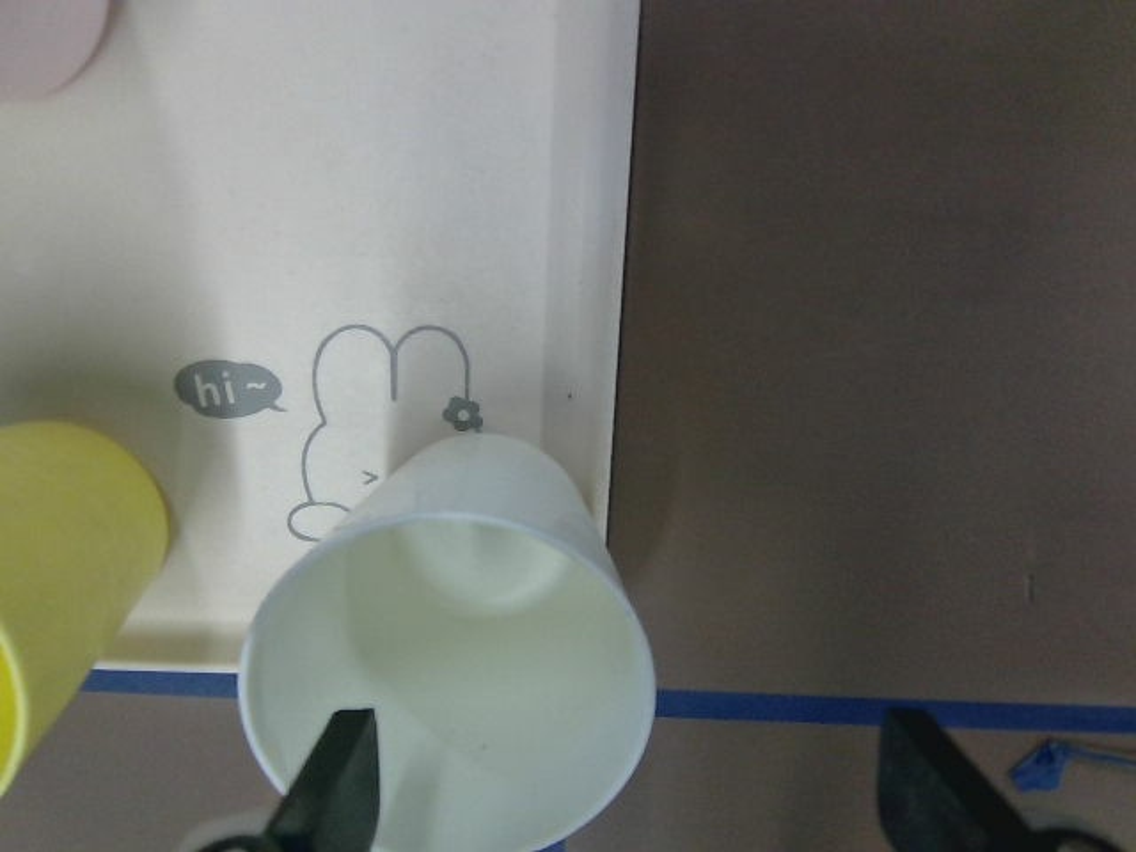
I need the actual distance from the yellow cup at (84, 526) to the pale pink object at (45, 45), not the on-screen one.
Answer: Approximately 10 cm.
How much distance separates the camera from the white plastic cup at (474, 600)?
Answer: It's 24 cm away.
